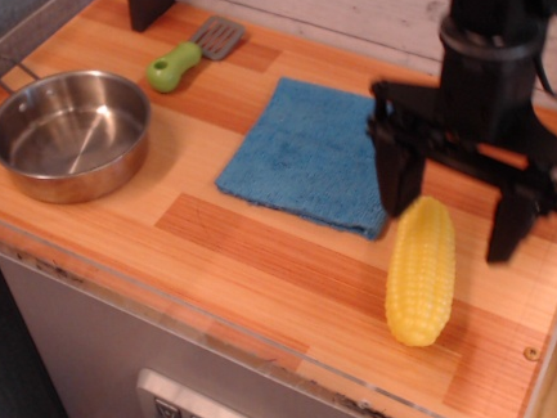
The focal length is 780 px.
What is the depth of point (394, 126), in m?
0.366
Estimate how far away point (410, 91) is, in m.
0.363
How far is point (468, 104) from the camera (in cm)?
33.1
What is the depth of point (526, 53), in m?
0.309
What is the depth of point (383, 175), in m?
0.380
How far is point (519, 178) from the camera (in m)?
0.343
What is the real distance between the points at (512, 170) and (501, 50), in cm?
6.5
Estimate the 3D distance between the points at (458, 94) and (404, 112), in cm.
4.2
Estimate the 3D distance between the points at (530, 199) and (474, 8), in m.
0.086
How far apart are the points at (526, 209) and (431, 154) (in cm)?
5.2
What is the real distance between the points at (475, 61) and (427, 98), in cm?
4.4
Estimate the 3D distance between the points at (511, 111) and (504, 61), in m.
0.041
